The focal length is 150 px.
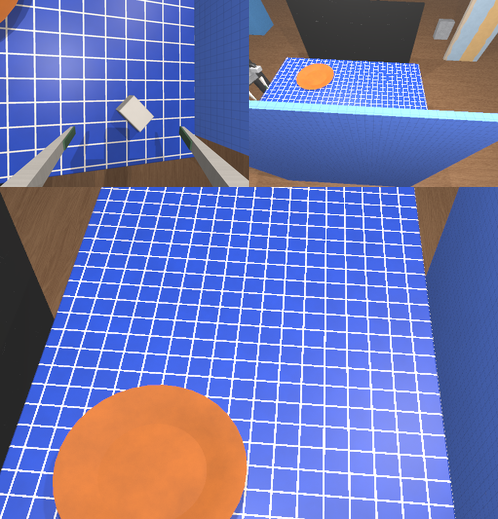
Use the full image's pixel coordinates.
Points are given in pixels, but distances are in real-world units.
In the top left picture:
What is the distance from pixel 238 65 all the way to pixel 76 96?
0.34 meters

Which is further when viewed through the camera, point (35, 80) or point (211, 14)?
point (211, 14)

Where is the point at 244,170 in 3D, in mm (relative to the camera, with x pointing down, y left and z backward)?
(662, -1038, -1269)

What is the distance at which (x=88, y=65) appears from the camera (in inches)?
8.78

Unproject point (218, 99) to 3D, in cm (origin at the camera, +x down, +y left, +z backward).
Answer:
(1.4, -23.5, -36.6)

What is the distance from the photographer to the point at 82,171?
0.22m

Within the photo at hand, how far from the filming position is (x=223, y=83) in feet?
1.16

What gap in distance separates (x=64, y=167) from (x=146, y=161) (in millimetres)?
128

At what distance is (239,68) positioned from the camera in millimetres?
315

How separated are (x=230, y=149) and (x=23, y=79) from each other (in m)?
1.53

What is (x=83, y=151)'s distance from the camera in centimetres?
22.2

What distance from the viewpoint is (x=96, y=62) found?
226 millimetres

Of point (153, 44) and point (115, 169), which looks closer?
point (153, 44)

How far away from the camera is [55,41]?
21.1 centimetres

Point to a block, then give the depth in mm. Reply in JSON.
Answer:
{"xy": [134, 112], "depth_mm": 212}

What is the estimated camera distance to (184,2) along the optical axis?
264 millimetres

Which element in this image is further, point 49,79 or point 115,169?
point 115,169

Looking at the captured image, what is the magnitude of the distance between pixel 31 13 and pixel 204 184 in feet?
4.87
